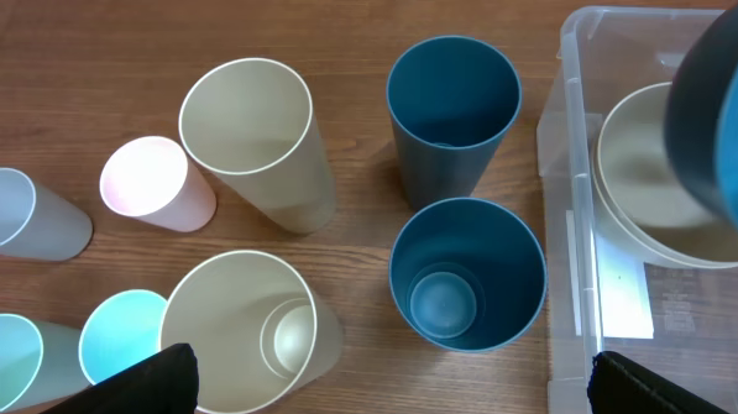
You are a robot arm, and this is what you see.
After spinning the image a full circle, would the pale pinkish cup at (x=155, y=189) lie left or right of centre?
left
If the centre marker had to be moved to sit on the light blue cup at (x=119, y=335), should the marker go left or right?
left
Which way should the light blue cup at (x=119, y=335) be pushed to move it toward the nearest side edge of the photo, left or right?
left
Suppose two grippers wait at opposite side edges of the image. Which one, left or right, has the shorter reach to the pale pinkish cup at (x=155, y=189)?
left
